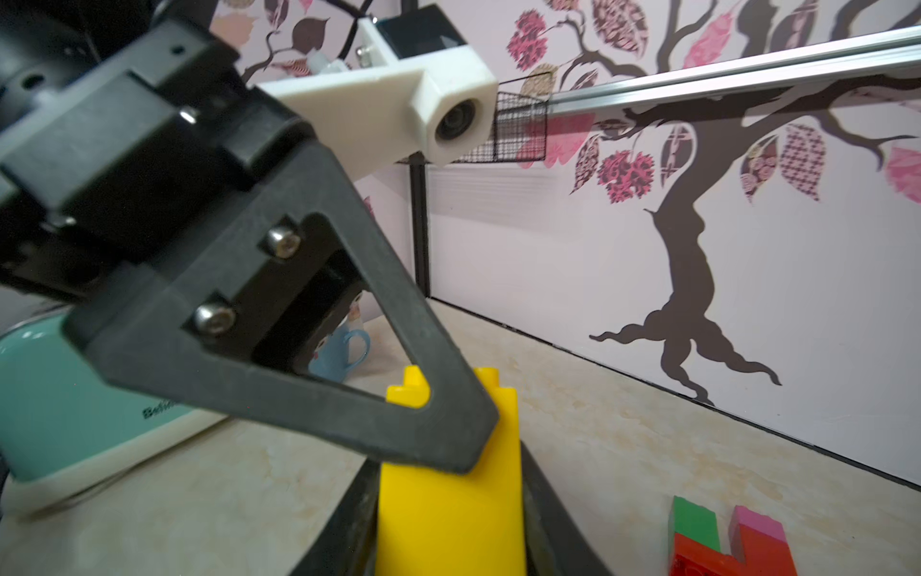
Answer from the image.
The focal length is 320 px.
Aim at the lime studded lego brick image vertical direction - down
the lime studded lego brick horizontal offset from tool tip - right by 221 millimetres
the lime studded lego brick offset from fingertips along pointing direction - 109 millimetres
